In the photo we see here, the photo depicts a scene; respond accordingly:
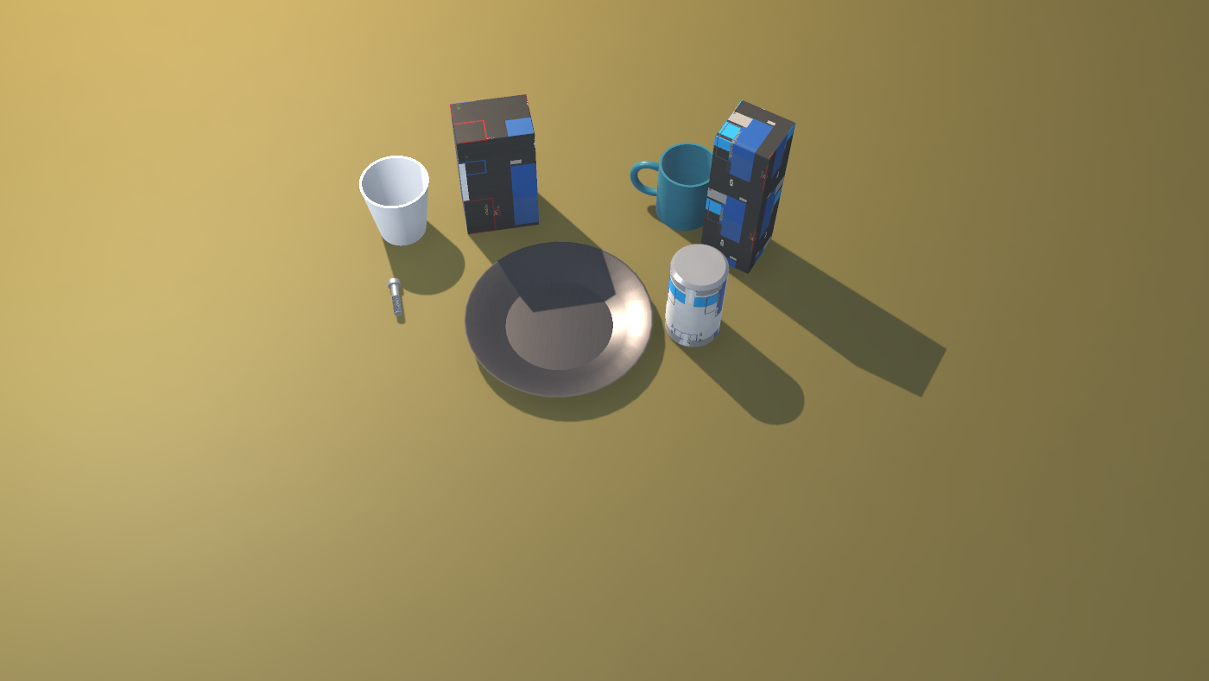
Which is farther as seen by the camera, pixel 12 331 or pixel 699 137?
pixel 699 137

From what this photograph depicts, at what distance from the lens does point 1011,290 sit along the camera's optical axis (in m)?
1.483

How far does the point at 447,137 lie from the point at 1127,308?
89.5cm

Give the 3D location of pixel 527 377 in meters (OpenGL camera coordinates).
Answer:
(-0.090, -0.043, -1.388)

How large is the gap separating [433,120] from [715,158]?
0.455 meters

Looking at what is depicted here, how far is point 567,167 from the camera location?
158.5 centimetres

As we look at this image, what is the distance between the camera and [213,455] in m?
1.339

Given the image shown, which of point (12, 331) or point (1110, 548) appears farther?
point (12, 331)

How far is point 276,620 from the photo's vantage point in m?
1.235

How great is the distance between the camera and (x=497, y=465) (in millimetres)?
1338

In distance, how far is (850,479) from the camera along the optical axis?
133.5cm

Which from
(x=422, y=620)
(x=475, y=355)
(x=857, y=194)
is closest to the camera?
(x=422, y=620)

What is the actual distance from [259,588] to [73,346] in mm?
402

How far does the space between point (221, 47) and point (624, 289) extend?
0.711 metres

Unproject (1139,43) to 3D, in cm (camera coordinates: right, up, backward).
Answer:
(77.4, 42.9, -173.3)

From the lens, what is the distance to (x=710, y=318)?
138.2cm

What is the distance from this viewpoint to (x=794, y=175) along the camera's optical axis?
5.194 ft

